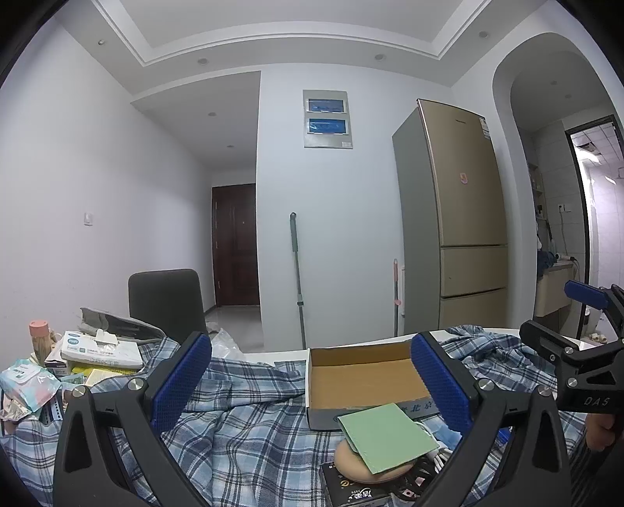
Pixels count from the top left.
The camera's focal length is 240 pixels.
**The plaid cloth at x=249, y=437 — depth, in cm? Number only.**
22.4

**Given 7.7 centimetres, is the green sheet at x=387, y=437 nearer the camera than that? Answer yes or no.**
no

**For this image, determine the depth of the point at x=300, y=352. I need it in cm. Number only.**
51.8

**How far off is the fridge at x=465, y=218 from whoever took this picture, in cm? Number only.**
102.7

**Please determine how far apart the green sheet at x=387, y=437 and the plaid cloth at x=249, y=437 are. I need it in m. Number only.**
0.161

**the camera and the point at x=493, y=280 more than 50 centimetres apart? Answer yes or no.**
yes

